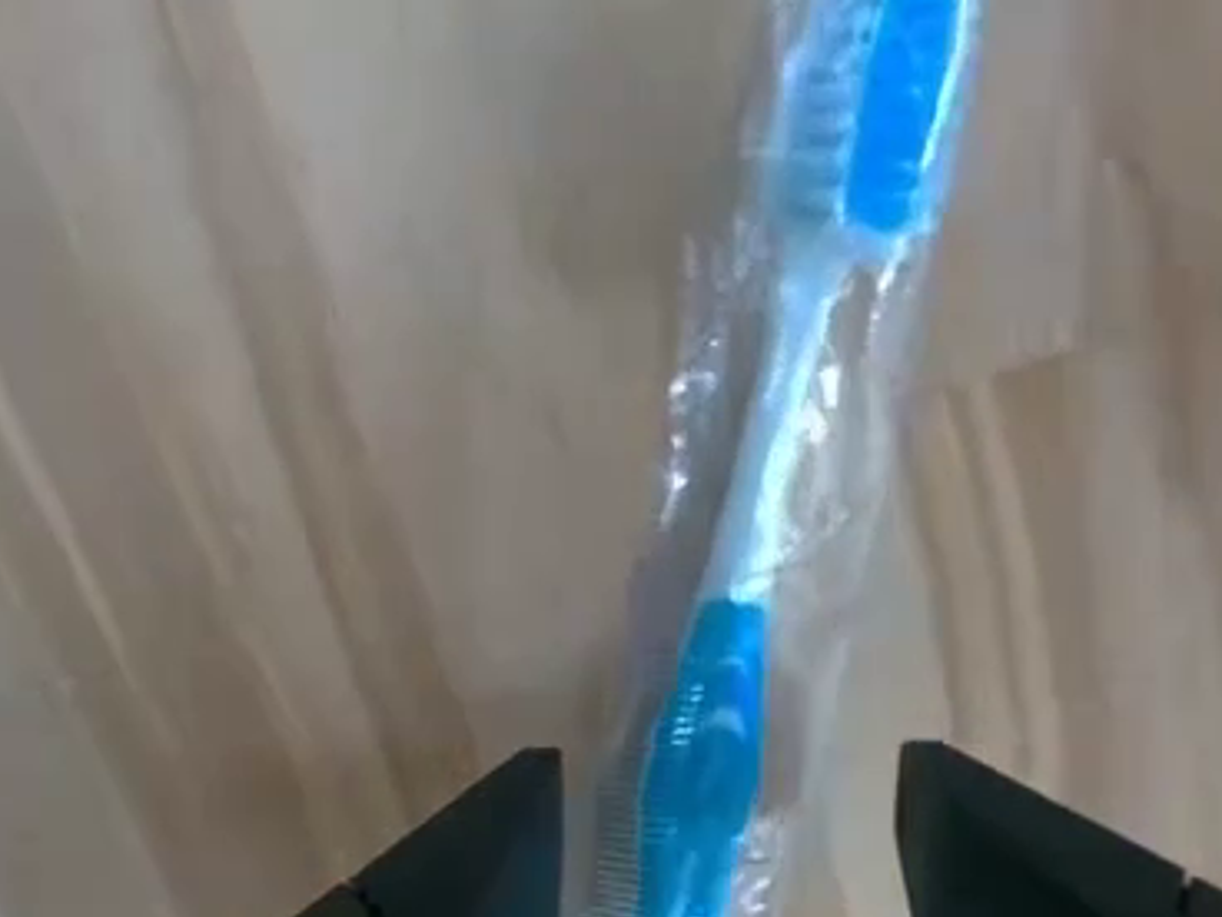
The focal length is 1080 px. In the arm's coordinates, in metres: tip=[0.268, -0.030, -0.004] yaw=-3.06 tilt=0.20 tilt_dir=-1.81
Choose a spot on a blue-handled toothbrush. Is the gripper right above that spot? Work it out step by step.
Blue-handled toothbrush: pixel (708, 715)
Where the gripper would land: (748, 777)
Error right in the picture ≈ -0.004 m
Error up in the picture ≈ 0.007 m
Picture right, in the arm's axes = (cos(yaw), sin(yaw)) = (cos(-3.06), sin(-3.06)) = (-0.997, -0.082)
Picture up, in the arm's axes = (-sin(yaw), cos(yaw)) = (0.082, -0.997)
Move = error right · picture right + error up · picture up = -0.004 · (-0.997, -0.082) + 0.007 · (0.082, -0.997) = (0.005, -0.007) m
Goal = tip + move = (0.268, -0.030) + (0.005, -0.007) = (0.273, -0.037) m
Distance to move = √(0.005² + (-0.007)²) = 0.009 m
Lined up (within 0.02 m)? 0.009 < 0.02, so yes
